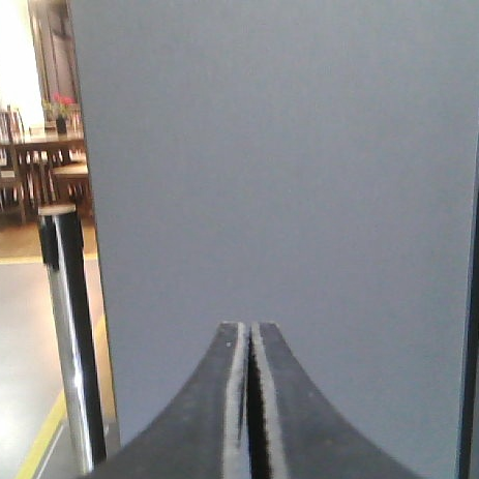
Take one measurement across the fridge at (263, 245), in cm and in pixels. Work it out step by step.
Actual span ≈ 37.8 cm
Edge pixels: (99, 245), (470, 245)
Apparent span = 470 - 99 = 371 px
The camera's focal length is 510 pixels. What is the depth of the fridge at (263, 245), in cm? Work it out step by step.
Distance from the camera = focal length * actual span / apparent span = 510 * 37.8 / 371 = 52.0 cm
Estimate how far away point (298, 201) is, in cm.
52.3
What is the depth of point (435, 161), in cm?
51.1
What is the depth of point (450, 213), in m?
0.527
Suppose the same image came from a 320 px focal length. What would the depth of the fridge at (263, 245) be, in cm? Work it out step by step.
Distance from the camera = focal length * actual span / apparent span = 320 * 37.8 / 371 = 32.6 cm
